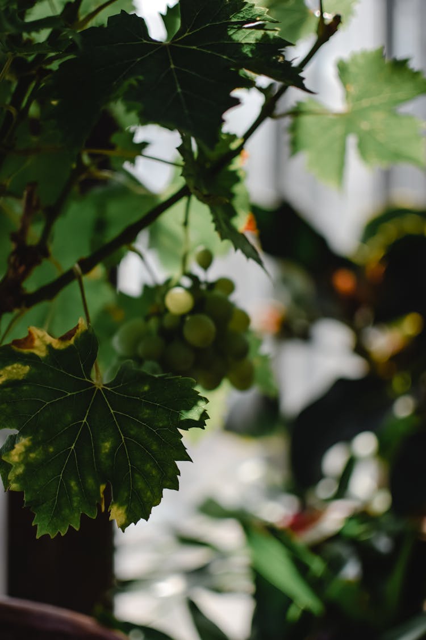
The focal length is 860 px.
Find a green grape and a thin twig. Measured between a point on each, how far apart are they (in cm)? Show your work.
Green grape: at (129, 337), depth ≈ 38.9 cm
Thin twig: at (170, 200), depth ≈ 33.7 cm
Difference across the image ≈ 5.8 cm
Depth difference = 38.9 − 33.7 = 5.2 cm
Straight-line distance = √(difference across the image² + depth difference²) = √(5.8² + 5.2²) = 7.8 cm
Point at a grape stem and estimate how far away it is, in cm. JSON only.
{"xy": [87, 317], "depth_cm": 33.6}
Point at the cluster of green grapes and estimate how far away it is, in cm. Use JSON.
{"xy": [193, 333], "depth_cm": 37.7}
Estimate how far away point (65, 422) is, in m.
0.316
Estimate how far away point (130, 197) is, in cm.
44.3
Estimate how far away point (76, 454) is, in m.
0.315
